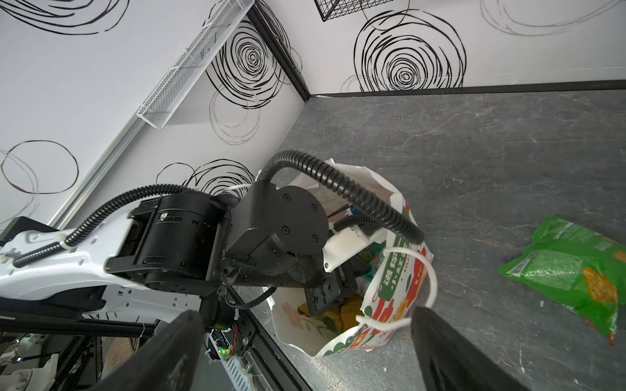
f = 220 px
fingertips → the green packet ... 38.8 cm
